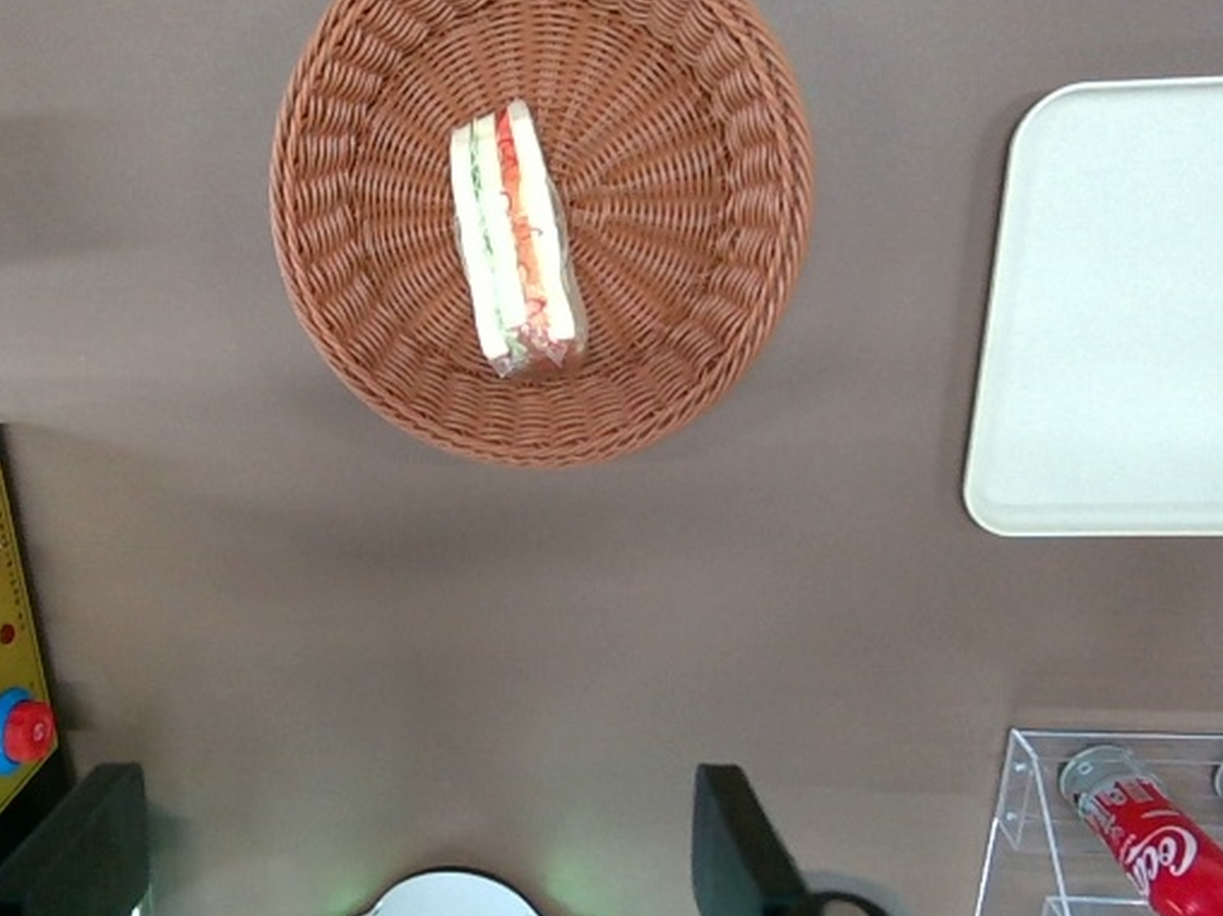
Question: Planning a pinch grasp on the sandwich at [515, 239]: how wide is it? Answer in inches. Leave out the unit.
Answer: 2.2

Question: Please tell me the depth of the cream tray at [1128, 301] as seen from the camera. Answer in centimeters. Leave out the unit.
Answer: 54.1

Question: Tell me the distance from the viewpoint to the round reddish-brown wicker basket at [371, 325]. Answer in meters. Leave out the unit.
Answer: 0.561

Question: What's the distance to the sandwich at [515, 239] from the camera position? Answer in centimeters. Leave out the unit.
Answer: 47.5

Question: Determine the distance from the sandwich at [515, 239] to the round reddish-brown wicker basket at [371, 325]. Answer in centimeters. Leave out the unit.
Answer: 12.5

